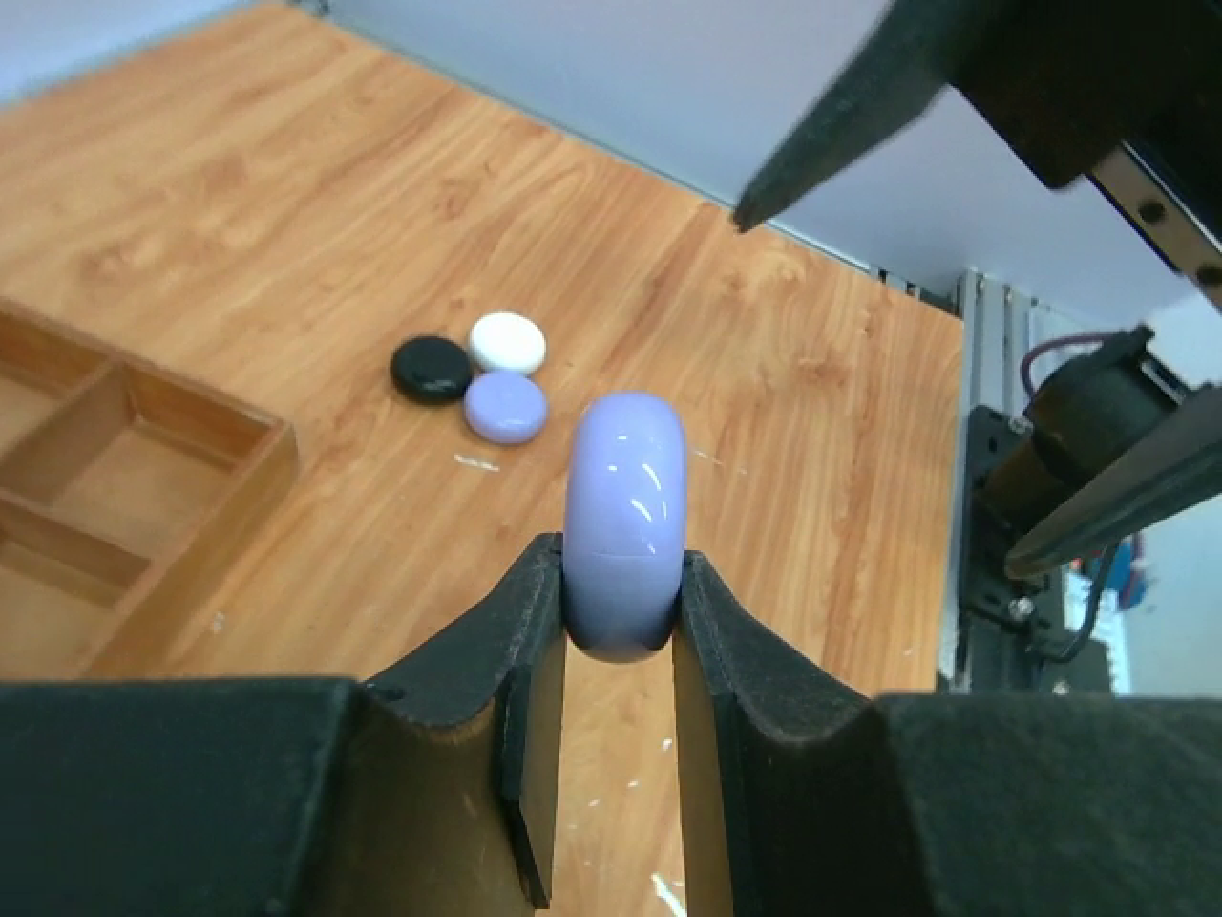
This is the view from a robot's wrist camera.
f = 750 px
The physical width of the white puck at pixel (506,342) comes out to 1.8 inches.
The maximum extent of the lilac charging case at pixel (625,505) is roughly 1.8 inches.
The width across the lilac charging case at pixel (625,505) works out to 0.8 inches.
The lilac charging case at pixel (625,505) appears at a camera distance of 4.6 inches.
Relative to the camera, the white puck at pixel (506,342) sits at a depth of 18.5 inches.
